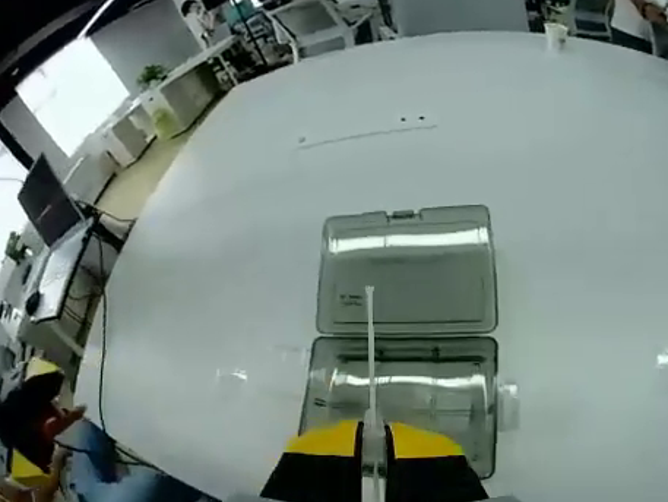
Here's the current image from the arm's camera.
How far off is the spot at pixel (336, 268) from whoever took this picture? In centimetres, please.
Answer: approx. 30.6cm
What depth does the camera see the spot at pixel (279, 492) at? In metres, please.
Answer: approx. 0.056m
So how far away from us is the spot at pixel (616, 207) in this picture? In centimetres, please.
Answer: approx. 27.5cm
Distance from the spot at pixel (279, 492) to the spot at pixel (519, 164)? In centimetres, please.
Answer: approx. 45.4cm
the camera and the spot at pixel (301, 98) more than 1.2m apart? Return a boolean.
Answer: false
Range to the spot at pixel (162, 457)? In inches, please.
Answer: approx. 11.9in
